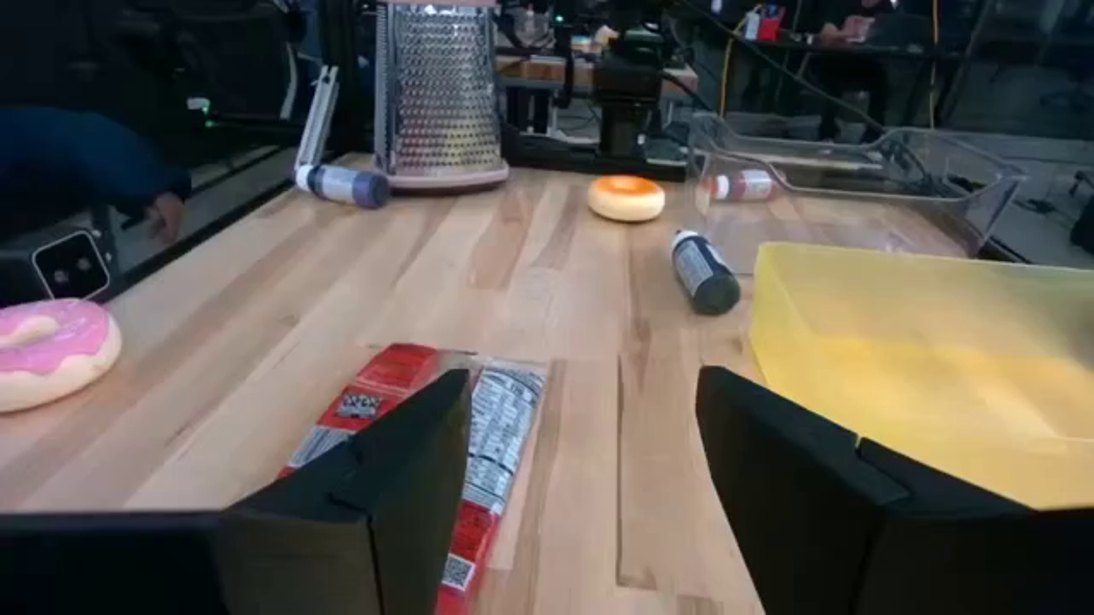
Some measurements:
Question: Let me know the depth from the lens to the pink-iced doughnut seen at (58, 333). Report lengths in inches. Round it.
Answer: about 12 inches

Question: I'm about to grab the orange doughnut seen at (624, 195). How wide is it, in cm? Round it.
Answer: about 8 centimetres

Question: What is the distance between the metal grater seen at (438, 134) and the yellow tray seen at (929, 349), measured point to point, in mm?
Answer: about 485 millimetres

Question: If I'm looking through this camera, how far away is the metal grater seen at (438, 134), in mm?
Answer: about 591 millimetres

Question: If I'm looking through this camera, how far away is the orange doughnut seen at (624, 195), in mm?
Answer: about 575 millimetres

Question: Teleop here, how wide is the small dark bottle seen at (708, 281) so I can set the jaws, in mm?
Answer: about 36 millimetres

